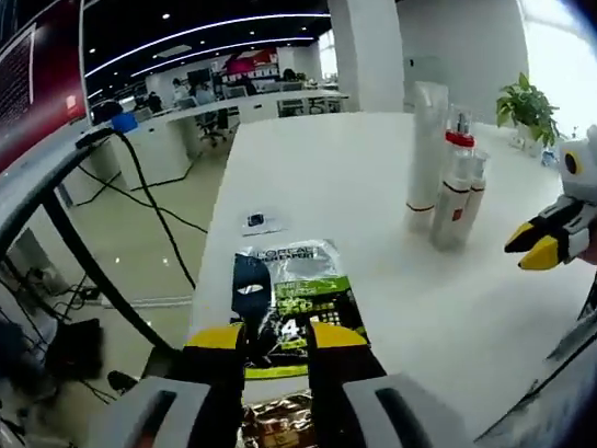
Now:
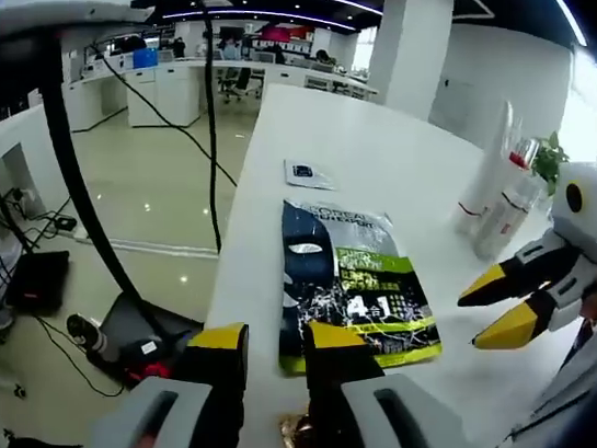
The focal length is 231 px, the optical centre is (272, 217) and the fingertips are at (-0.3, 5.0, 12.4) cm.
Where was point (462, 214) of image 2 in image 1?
[412, 212]
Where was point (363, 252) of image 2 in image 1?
[299, 282]
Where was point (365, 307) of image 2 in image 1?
[297, 327]
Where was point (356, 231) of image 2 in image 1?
[296, 264]
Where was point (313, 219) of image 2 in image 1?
[259, 263]
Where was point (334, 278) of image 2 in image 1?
[271, 308]
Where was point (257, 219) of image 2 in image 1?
[217, 272]
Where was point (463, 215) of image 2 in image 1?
[413, 213]
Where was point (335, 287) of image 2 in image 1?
[273, 315]
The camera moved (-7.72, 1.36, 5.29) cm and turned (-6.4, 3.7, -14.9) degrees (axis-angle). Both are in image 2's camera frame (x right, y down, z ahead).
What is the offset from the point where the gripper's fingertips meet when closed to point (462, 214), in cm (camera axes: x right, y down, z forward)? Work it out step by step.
Match in image 1: (412, 212)
Lens distortion: too large to triangulate
Depth by eye: about 21.6 cm
Right of the camera: about 23.8 cm
Down from the camera: about -0.4 cm
From the fingertips = (right, down, depth) - fingertips = (23.8, -0.4, 21.6) - (-0.3, 5.0, 12.4) = (24.1, -5.4, 9.2) cm
Between the fingers? no
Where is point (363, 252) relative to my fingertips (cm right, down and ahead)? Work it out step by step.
Match in image 1: (299, 282)
Lens distortion: small
Without the rotation = (299, 282) rotated by (6.4, -3.7, 14.9) degrees = (270, 258)
Shift in x = 270 - 363 = -93 px
Pixels from centre = 270 - 272 = -2 px
Depth = (focal length * move right - pixels from centre * move ahead) / shift = (231 * (-7.72) - (-2) * 5.29) / (-93) = (-1783.32 - (-10.58)) / (-93) = -1772.74 / (-93) = 19.1 cm
Right of the camera: about 7.9 cm
Down from the camera: about 3.1 cm
From the fingertips = (right, down, depth) - fingertips = (7.9, 3.1, 19.1) - (-0.3, 5.0, 12.4) = (8.2, -1.9, 6.7) cm
Between the fingers? no
